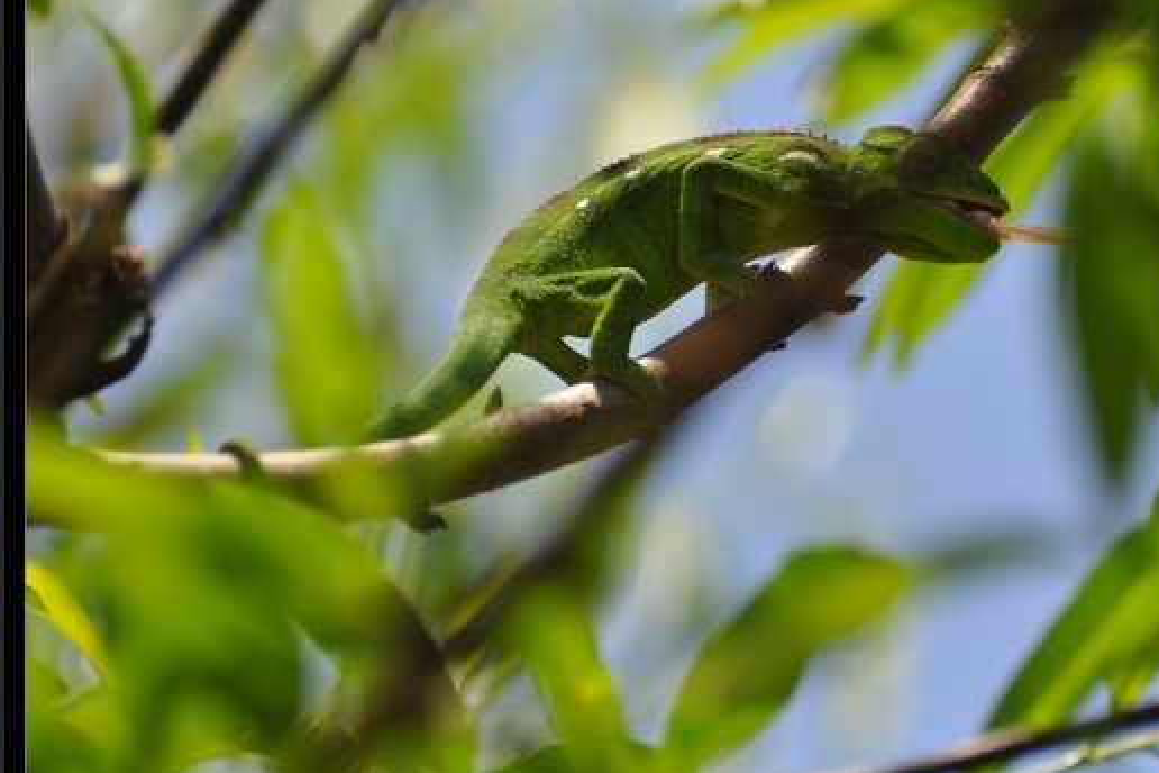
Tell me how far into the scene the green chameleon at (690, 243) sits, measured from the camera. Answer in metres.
0.478 metres
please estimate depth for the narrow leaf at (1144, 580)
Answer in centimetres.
46.4 centimetres
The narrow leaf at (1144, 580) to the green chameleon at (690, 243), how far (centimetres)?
10.4 centimetres
